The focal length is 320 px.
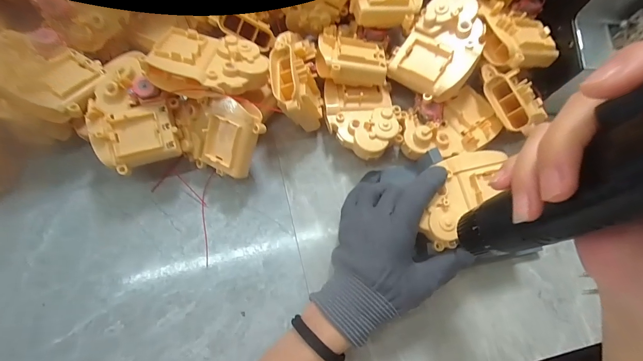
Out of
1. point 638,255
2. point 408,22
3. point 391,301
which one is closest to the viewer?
point 638,255

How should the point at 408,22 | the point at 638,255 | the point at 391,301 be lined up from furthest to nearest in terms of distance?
the point at 408,22, the point at 391,301, the point at 638,255

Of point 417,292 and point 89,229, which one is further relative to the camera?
point 89,229

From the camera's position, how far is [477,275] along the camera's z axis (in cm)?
30.8

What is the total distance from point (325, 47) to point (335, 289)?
22.6 centimetres

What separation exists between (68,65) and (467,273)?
424mm

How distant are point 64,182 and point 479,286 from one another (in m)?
0.42

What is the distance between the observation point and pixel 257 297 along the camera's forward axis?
0.991ft

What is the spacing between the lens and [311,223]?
0.32m

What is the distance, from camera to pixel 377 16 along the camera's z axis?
0.32 m

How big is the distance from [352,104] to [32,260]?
13.93 inches

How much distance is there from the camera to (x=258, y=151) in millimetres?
345

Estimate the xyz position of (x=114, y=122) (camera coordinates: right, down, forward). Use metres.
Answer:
(-0.184, -0.051, 0.289)

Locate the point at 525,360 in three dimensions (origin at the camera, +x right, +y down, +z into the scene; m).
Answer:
(0.183, 0.162, 0.291)

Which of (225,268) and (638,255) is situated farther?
(225,268)

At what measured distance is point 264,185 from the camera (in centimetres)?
33.4

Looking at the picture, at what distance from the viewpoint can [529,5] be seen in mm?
319

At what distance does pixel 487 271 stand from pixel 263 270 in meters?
0.21

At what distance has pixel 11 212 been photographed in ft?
1.10

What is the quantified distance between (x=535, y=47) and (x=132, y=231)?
16.56 inches

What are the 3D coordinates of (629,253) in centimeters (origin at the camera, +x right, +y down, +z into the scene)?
(13.4, 3.2, 14.1)

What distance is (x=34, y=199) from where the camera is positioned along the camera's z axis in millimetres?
330

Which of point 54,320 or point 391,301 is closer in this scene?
point 391,301
